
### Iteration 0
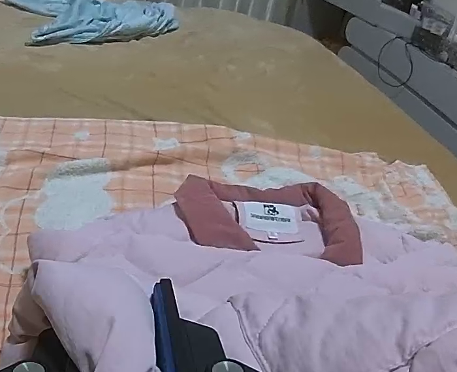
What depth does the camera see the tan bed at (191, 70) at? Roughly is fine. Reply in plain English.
About 900 millimeters.
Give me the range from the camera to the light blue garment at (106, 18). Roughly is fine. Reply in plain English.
It's roughly 981 millimeters from the lens.
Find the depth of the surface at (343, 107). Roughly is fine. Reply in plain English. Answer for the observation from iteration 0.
Close to 991 millimeters.
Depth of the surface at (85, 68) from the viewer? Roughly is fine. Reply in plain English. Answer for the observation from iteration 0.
The depth is 776 millimeters.

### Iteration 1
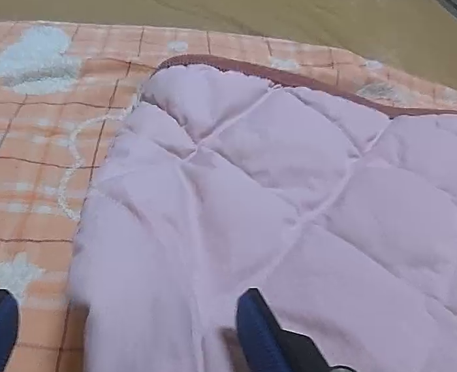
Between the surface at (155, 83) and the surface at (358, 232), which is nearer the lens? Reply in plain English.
The surface at (358, 232) is closer to the camera.
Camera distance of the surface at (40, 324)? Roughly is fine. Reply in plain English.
I'd say 196 millimeters.
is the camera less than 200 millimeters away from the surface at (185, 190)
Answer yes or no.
Yes
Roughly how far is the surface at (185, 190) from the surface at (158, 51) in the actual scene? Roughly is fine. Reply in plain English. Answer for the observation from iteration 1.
I'd say 300 millimeters.
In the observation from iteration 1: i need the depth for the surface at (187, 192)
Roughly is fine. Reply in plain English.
Somewhere near 169 millimeters.
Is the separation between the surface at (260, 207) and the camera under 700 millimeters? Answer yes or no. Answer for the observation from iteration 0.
Yes
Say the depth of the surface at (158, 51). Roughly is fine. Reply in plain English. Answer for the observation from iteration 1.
It's about 424 millimeters away.
